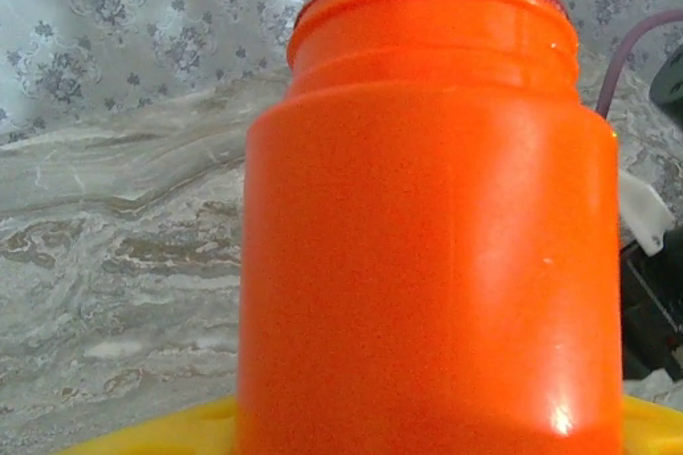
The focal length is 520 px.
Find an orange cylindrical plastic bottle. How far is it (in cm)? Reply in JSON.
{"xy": [430, 381], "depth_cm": 5.4}
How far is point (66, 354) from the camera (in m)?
0.32
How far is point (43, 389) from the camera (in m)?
0.31
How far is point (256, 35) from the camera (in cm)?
57.7
